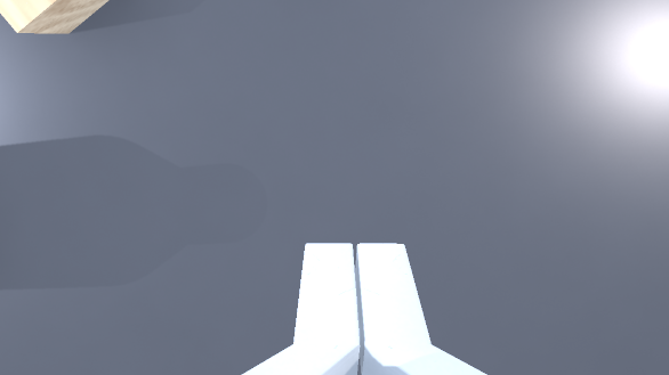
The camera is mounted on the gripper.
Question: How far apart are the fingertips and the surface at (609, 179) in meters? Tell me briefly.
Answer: 0.195 metres, roughly.

